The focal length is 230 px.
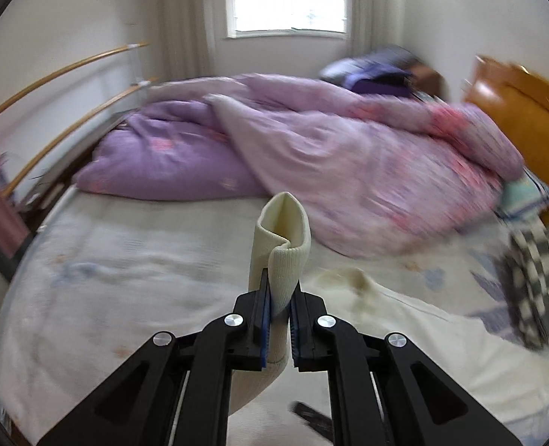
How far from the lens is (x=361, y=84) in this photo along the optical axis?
4.807ft

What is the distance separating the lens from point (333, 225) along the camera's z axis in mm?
485

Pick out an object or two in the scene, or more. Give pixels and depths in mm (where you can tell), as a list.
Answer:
- wooden headboard (522, 100)
- cream garment (391, 314): 348 mm
- white bed sheet (110, 276): 422 mm
- window (287, 2)
- bunched purple duvet (316, 137): 544 mm
- checkered cloth (542, 287)

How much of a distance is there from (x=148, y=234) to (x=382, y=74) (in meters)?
1.885

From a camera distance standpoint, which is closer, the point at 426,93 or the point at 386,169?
the point at 386,169

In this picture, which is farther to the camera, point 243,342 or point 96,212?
point 96,212

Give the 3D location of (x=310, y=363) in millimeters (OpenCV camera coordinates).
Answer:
(12, 49, 68)

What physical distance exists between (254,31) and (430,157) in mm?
2637

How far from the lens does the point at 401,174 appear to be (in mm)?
474

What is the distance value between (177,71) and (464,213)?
3.098 meters

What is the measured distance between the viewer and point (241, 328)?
78 millimetres

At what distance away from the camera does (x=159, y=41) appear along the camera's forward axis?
1.859 m

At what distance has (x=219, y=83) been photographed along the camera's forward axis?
35.74 inches

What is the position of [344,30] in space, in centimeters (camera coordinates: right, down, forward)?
(80.7, -224.8, 191.2)

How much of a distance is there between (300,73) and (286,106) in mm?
1962

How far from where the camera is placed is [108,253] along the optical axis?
465mm

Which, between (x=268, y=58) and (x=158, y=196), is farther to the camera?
(x=268, y=58)

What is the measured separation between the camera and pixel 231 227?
522 mm
